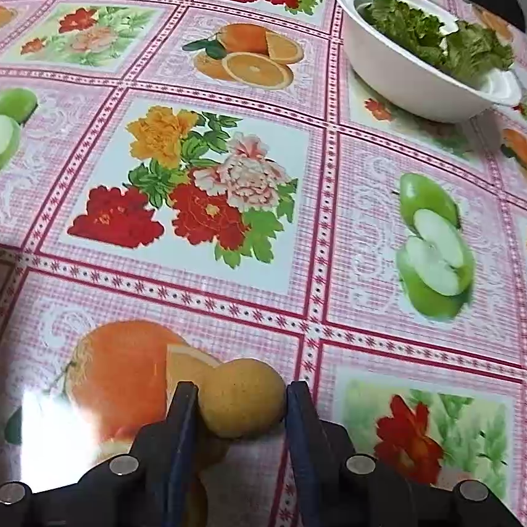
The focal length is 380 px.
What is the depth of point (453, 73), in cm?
19.6
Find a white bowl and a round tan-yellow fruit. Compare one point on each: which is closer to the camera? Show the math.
White bowl: at (415, 86), depth ~ 18.4 cm
Round tan-yellow fruit: at (240, 398), depth ~ 10.8 cm
Depths: 10.8 < 18.4
Closer to the camera: round tan-yellow fruit
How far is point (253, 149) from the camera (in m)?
0.180
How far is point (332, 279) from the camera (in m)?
0.157
